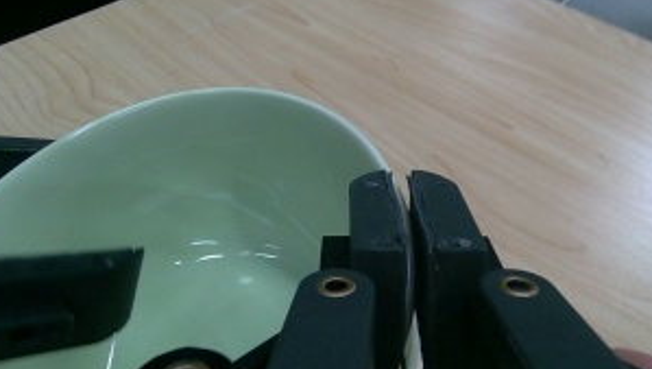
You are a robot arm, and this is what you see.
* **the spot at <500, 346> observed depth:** 60 mm
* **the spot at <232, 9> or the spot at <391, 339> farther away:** The spot at <232, 9>
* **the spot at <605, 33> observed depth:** 383 mm
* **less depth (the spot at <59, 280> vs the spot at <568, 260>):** The spot at <59, 280>
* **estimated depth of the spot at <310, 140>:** 136 mm
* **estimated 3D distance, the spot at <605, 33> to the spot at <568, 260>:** 248 mm
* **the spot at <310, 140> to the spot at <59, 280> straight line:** 71 mm
